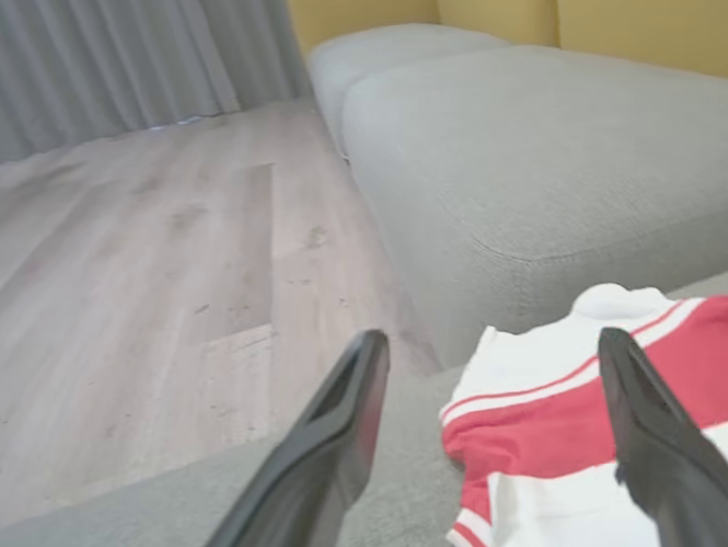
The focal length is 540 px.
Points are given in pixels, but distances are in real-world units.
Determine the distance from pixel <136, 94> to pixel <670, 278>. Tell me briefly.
About 3.37 m apart.
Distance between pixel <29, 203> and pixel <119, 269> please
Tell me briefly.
It's about 1.10 m.
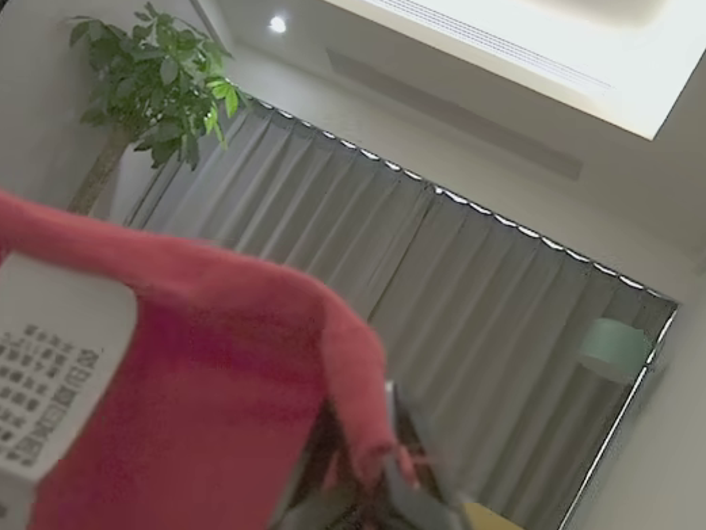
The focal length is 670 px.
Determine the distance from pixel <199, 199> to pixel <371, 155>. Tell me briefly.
About 1.04 m apart.
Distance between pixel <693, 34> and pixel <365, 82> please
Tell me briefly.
It's about 1.93 m.
